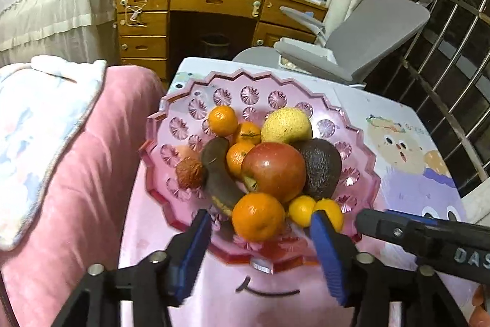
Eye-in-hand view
| the large mandarin span across | 2 in |
